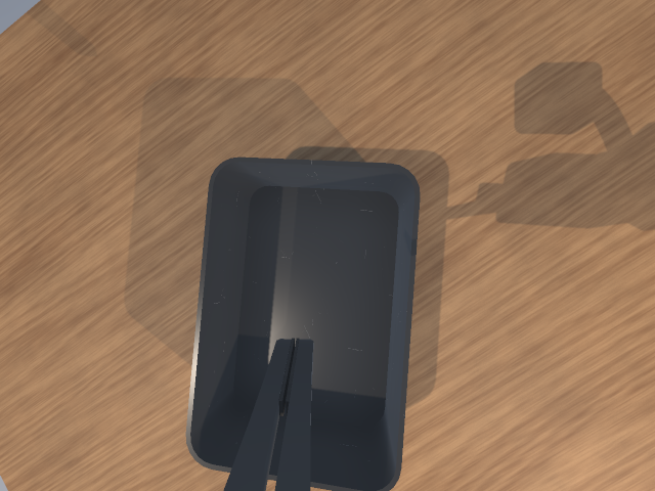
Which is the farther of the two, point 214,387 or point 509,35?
point 509,35

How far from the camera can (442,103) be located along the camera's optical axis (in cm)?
23.5

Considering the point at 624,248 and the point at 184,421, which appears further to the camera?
the point at 184,421

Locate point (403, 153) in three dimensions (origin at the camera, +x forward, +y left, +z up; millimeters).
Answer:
(237, -68, 82)

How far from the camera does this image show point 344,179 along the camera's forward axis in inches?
8.12

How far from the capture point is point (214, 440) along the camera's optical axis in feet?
0.64

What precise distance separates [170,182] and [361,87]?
20.4 centimetres

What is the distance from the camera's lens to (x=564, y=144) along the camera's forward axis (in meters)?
0.22

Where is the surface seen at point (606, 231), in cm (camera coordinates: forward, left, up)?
(21.8, -22.8, 1.1)

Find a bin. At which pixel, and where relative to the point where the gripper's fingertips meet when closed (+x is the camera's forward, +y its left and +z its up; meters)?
(315,286), offset (0.141, -0.001, -0.001)

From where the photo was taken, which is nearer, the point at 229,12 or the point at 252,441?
the point at 252,441

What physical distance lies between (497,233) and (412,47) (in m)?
0.18

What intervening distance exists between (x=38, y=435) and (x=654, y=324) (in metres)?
0.56

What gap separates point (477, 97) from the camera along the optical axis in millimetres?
232

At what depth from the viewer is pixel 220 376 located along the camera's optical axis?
21.6cm

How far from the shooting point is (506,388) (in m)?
0.22

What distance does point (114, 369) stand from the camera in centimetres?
26.0

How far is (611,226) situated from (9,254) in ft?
1.86
